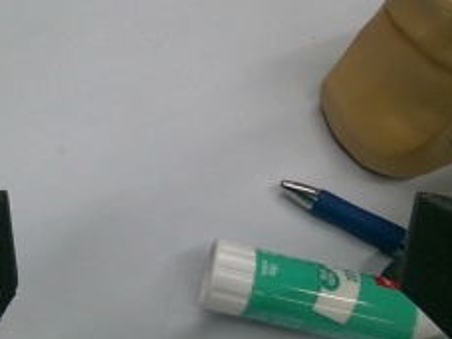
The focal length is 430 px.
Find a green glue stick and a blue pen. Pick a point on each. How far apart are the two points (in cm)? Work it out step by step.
Green glue stick: at (298, 294), depth: about 14.2 cm
Blue pen: at (367, 226), depth: about 17.7 cm
Gap in the image plane: about 4.3 cm
Depth gap = 17.7 - 14.2 = 3.5 cm
Distance = sqrt(gap in the image plane^2 + depth gap^2) = sqrt(4.3^2 + 3.5^2) = 5.5 cm
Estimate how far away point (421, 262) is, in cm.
9.1
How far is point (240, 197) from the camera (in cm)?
18.6
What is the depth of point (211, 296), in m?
0.146
